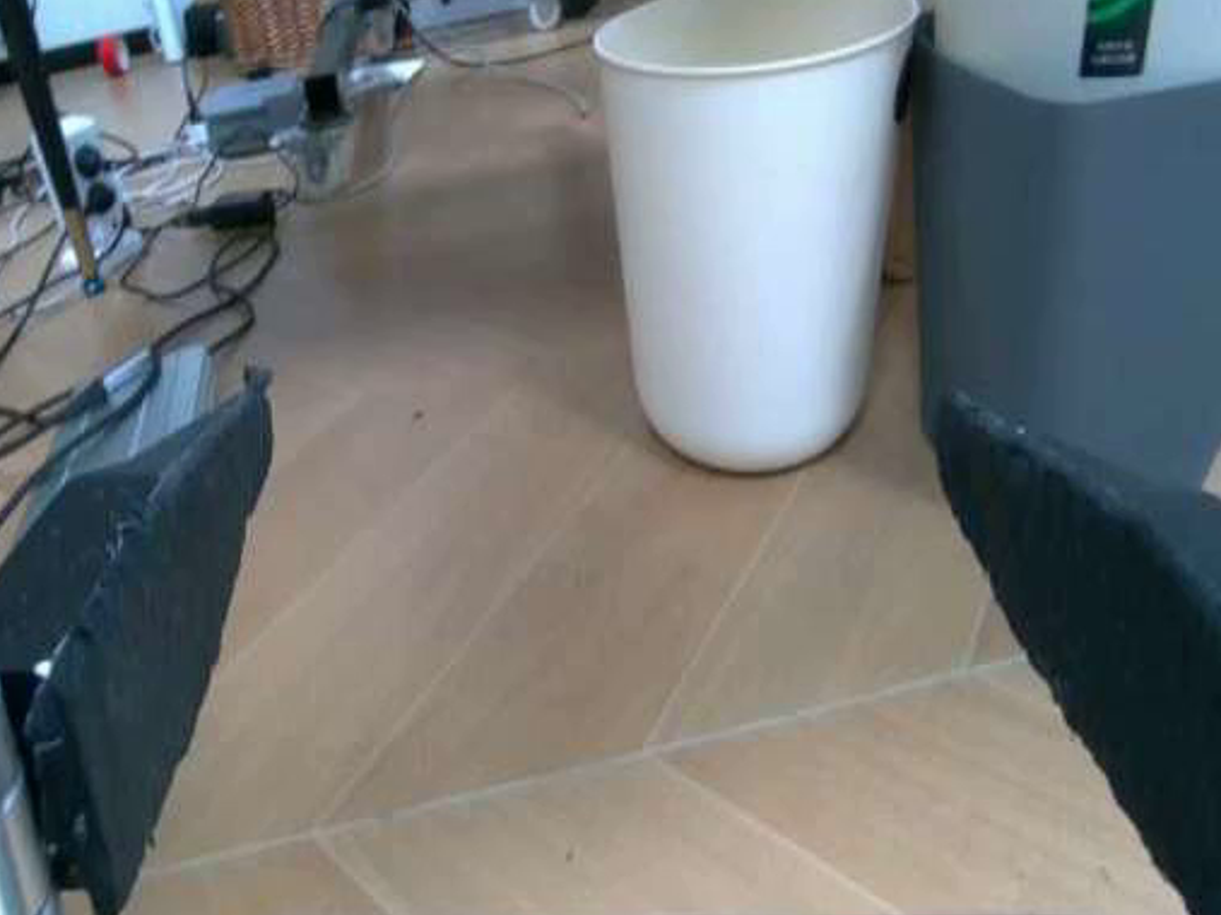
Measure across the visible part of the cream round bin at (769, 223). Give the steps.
True span ≈ 18.5 cm
Edge pixels: (621, 241), (886, 209)
Span in pixels = √((886 − 621)² + (241 − 209)²) = 267 px
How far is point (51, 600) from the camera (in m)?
0.076
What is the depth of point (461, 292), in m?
0.936
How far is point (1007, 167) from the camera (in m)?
0.450
